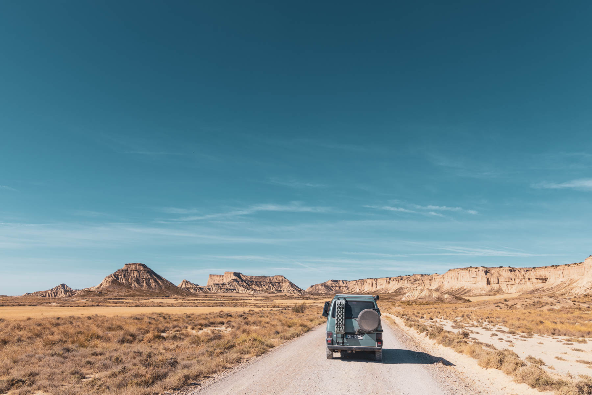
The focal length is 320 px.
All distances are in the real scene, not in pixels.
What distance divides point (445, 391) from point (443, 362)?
4942mm

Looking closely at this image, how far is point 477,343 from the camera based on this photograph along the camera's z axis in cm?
1817

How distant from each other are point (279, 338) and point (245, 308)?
49.3 m

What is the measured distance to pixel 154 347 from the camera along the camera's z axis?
17047 millimetres

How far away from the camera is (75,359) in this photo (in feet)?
43.5

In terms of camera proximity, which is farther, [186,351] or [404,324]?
[404,324]

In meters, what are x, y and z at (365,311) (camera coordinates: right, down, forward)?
(2.64, 4.31, 12.01)

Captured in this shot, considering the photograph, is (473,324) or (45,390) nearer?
(45,390)

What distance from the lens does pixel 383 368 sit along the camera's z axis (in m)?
11.4

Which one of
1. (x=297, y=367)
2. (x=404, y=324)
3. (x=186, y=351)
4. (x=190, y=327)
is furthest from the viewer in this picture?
(x=404, y=324)

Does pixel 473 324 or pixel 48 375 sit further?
pixel 473 324

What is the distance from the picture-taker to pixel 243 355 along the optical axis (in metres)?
14.4

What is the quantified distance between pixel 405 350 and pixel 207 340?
11.6 metres

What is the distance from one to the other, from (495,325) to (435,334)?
50.2 feet

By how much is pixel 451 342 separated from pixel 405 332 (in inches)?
319

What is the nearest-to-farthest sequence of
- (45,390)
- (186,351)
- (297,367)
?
(45,390) < (297,367) < (186,351)

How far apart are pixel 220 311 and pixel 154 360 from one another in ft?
141

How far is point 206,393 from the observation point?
8.56m

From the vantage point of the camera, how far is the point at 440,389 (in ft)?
29.1

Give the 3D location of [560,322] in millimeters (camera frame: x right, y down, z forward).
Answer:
(25539, 12032, 30625)

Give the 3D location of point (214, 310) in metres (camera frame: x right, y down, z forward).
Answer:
(-15.46, 21.37, 60.09)

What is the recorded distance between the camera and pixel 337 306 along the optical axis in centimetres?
1239

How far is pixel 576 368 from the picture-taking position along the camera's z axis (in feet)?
42.6
